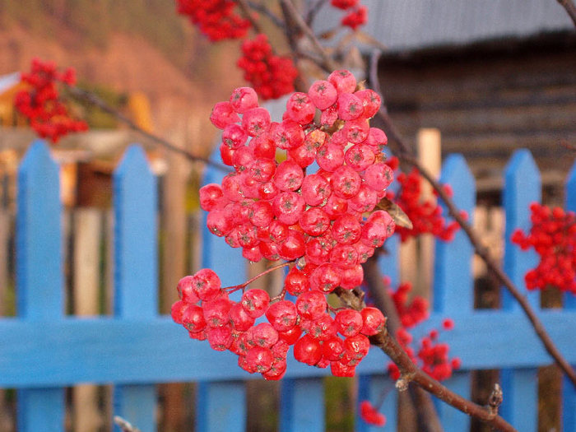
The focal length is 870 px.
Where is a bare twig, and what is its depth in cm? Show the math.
Position in the image: (137, 128)
Edge pixels: (67, 87), (228, 171)
Size in the image = sqrt((228 - 67)**2 + (171 - 87)**2) = 182 px
Physical size ~ 9.4 cm
Depth = focal length * physical size / size in the image = 870 * 9.4 / 182 = 44.9 cm
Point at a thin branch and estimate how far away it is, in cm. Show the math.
Position in the image: (393, 327)
Edge pixels: (369, 258), (433, 431)
Size in the image = sqrt((433 - 369)**2 + (431 - 258)**2) = 184 px
Physical size ~ 8.3 cm
Depth = focal length * physical size / size in the image = 870 * 8.3 / 184 = 39.2 cm
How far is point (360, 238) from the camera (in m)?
0.254
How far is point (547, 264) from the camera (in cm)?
38.3
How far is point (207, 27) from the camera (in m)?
0.479
